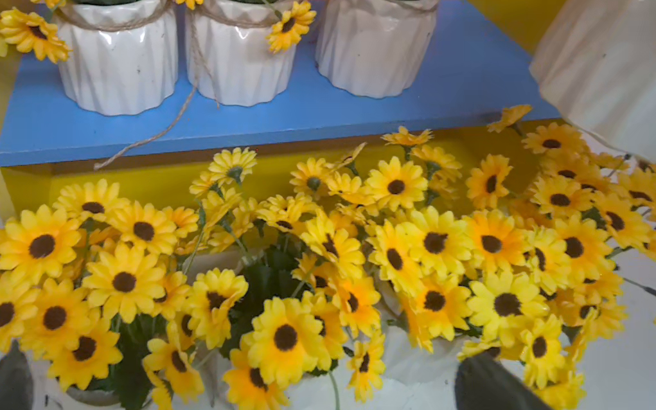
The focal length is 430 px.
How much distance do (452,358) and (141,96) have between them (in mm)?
322

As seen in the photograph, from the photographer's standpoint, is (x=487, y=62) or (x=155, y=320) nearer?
(x=155, y=320)

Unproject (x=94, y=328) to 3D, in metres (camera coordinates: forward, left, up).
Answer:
(0.212, 0.120, -0.059)

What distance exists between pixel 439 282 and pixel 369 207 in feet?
0.21

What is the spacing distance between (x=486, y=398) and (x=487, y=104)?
13.46 inches

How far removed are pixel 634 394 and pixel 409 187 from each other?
10.75 inches

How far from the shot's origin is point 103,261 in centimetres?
20.1

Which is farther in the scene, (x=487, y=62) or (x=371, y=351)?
(x=487, y=62)

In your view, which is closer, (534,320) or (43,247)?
(43,247)

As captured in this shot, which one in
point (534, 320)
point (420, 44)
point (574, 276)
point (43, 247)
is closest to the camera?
point (43, 247)

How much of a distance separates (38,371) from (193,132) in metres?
0.21

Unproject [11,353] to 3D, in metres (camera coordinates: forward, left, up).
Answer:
(0.085, 0.066, -0.030)

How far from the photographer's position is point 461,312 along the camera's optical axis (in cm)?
28.1

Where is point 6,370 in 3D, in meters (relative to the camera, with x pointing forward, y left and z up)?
(0.081, 0.064, -0.031)

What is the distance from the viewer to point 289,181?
0.37m

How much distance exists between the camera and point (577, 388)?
11.05 inches

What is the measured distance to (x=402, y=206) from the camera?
298 millimetres

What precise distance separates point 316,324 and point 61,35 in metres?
0.23

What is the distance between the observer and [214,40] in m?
0.28

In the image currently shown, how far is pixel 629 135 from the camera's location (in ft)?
0.76

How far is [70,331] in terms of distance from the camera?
0.21m

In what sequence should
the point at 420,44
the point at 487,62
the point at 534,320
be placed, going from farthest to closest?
the point at 487,62
the point at 420,44
the point at 534,320

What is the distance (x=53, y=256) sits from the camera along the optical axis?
0.18 m
